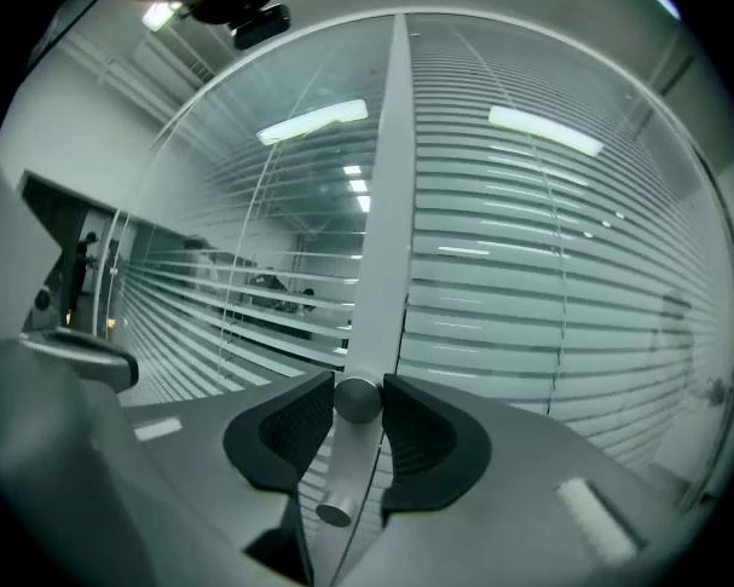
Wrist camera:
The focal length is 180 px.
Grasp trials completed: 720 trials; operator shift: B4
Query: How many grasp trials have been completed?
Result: 720 trials have been completed.
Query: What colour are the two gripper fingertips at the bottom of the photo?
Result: The gripper fingertips are black.
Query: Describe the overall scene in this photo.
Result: A wide-angle view shows a gripper in front of a glass partition fitted with horizontal blinds. Ceiling lights are reflected in the glass, and people can be seen in the background on the left. The whole picture has a pale, greenish-grey tint.
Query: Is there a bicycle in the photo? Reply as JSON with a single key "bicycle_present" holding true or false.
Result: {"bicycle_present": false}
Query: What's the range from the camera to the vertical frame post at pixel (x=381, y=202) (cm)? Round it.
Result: The camera sees the vertical frame post at pixel (x=381, y=202) at a depth of 13 cm.
